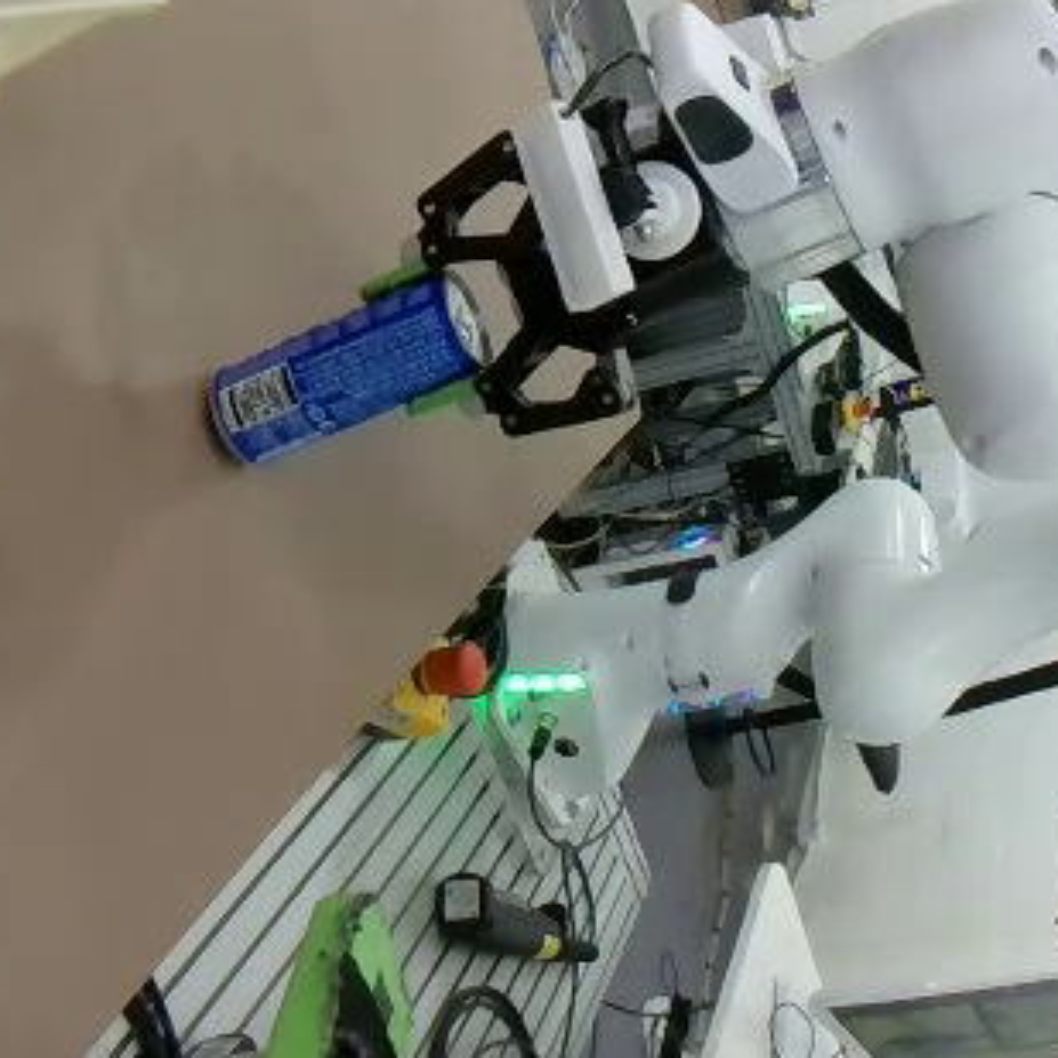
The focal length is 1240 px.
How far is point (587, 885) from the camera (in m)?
1.174
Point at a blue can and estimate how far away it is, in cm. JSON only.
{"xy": [405, 344], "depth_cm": 55.0}
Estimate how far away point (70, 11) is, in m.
0.301
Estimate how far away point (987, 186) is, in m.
0.498
